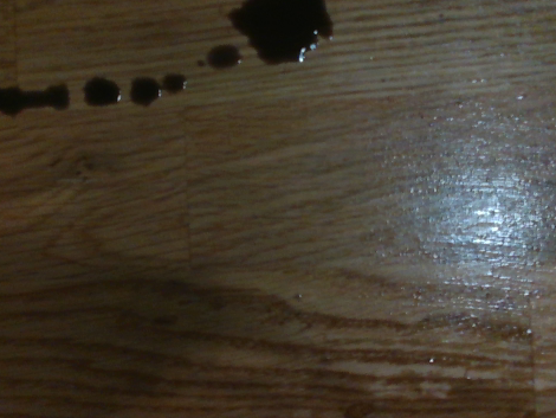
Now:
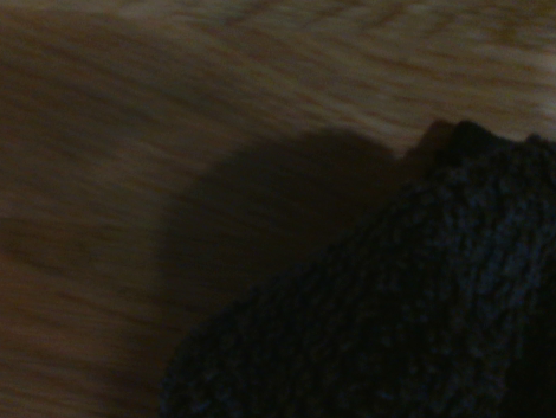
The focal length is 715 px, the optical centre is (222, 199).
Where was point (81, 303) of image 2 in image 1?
out of view
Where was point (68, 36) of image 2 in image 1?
out of view
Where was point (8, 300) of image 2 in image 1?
out of view
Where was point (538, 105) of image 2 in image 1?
out of view
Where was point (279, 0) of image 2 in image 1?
out of view
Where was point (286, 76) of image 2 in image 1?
out of view
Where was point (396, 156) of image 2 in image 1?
out of view
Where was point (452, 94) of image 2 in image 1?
out of view
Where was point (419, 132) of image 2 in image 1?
out of view
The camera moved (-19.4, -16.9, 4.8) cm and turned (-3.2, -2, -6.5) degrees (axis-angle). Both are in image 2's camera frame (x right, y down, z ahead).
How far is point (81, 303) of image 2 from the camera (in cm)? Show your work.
Match in image 1: out of view, so can't triangulate
Depth ~ 17.6 cm
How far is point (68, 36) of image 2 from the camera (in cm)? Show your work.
Match in image 1: out of view, so can't triangulate
Depth ~ 17.4 cm
